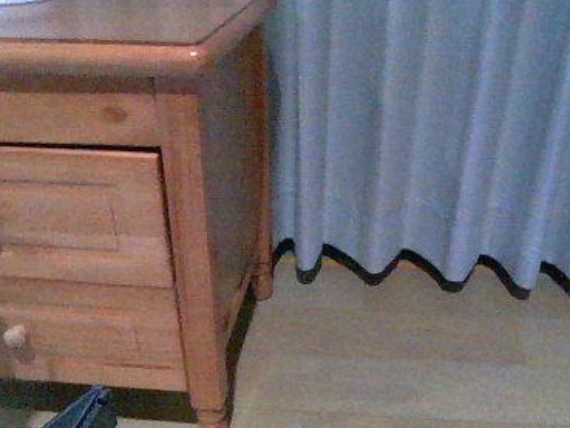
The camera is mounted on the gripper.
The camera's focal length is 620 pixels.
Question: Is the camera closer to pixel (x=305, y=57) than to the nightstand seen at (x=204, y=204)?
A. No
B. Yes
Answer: A

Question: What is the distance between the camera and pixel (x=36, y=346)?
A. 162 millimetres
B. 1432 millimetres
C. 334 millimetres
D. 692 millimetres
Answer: D

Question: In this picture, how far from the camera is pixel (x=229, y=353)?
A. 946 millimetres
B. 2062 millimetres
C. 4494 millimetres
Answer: A

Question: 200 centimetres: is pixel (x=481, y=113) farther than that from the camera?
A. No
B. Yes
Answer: A

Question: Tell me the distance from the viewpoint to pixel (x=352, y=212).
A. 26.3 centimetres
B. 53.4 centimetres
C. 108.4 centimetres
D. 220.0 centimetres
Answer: C

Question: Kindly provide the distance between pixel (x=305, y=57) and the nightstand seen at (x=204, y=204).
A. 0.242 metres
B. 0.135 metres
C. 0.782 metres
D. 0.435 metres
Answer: D

